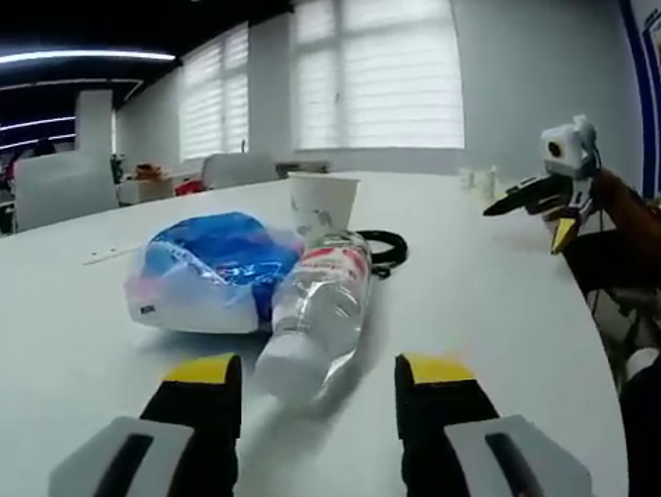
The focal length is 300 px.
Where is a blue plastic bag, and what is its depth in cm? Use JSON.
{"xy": [208, 274], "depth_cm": 15.3}
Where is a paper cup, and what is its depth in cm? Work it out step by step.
Pixel: (322, 200)
Opposite edges: (292, 210), (350, 210)
Apparent size = 350 - 292 = 58 px
Real size ≈ 5.9 cm
Distance from the camera = focal length × real size / apparent size = 300 × 5.9 / 58 = 30.5 cm
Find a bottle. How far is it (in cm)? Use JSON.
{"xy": [320, 305], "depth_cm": 15.2}
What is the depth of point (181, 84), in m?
3.897
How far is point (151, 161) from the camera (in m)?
4.813
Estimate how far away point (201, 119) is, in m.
3.765
